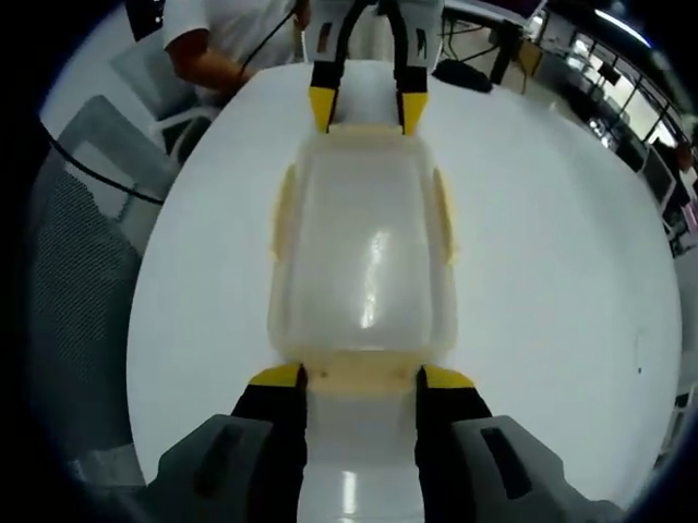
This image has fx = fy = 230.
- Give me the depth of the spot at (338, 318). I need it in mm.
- 124 millimetres
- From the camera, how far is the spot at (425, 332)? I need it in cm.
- 12.1 centimetres
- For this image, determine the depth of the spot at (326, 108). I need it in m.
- 0.150 metres
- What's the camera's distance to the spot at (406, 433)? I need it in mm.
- 106 millimetres
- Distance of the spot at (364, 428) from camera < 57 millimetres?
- no
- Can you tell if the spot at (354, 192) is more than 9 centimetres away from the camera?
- yes
